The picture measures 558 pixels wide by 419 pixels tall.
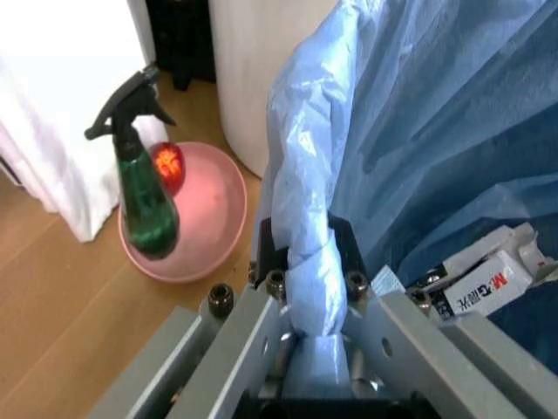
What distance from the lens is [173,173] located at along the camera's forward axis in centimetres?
45.2

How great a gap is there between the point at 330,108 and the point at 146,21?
598mm

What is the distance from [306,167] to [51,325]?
0.475 meters

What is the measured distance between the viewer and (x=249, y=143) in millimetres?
502

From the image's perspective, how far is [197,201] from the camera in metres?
0.498

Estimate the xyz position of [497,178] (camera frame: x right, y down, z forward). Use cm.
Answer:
(15.1, -1.6, 19.1)

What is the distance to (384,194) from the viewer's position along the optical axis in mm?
215

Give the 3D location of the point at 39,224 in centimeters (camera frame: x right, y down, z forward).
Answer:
(-39.1, 1.7, 46.3)

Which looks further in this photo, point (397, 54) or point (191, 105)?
point (191, 105)

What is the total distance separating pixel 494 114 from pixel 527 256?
0.071 metres

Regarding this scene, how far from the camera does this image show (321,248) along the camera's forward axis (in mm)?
94

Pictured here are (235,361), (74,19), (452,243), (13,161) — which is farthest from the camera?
(13,161)

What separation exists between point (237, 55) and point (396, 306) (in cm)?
38.7

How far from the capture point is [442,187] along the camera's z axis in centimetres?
20.6

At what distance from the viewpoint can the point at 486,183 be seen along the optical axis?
19.6cm

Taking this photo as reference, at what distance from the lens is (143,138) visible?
0.439m
